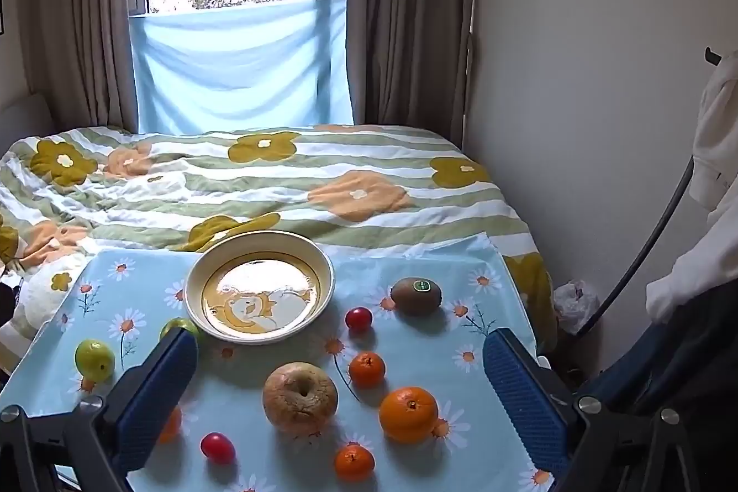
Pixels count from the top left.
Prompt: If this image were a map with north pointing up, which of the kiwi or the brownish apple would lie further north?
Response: the kiwi

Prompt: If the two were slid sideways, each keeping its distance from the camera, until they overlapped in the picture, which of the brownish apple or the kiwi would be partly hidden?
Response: the kiwi

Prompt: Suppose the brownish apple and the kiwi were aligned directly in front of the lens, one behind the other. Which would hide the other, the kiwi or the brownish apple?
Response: the brownish apple

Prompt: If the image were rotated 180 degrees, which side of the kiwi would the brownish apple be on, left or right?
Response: right

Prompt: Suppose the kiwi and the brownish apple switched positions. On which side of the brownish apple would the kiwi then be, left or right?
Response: left

